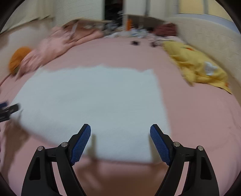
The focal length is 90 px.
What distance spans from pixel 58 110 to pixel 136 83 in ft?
0.69

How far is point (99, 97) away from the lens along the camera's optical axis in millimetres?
211

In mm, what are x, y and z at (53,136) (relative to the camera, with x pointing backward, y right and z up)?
(-141, -134, -70)

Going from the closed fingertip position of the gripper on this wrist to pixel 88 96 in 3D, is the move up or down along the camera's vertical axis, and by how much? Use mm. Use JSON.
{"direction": "up", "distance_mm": 47}

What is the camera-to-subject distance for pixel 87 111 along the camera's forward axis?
185mm

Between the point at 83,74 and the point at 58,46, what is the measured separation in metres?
0.51

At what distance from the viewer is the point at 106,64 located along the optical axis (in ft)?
1.22

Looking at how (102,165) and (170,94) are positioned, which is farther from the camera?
(170,94)

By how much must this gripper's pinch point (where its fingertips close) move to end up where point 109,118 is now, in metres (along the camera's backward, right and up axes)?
(-0.043, -0.021, 0.005)

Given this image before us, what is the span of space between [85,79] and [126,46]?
516mm

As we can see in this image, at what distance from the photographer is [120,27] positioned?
112.4cm

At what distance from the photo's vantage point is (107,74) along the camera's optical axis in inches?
11.26

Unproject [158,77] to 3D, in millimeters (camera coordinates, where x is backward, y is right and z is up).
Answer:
(-313, 140, 89)

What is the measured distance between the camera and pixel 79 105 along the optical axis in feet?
0.64

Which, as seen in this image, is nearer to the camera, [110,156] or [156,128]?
[156,128]

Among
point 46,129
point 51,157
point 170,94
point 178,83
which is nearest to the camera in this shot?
point 51,157

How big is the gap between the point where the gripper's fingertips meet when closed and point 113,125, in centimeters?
3.5

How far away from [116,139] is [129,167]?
0.176 ft

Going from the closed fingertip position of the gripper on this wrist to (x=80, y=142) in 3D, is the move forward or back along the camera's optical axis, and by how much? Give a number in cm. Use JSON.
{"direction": "back", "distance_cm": 4.7}

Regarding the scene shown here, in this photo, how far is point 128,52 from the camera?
20.46 inches

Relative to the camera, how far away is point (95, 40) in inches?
35.12

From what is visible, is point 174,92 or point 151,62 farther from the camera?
point 151,62

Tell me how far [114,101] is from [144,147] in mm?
112

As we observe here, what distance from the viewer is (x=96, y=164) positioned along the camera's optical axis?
12.2cm

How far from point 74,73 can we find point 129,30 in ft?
4.42

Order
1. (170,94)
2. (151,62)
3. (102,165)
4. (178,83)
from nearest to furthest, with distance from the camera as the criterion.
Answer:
(102,165) → (170,94) → (178,83) → (151,62)

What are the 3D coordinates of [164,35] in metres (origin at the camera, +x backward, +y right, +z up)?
(-0.776, 0.513, 0.754)
